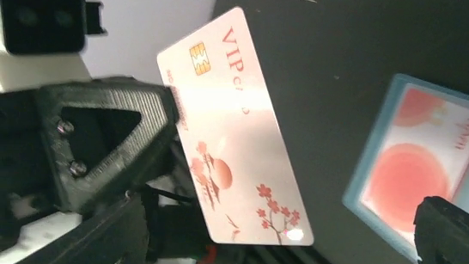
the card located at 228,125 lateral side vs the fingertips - left
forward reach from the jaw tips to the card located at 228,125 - 4 centimeters
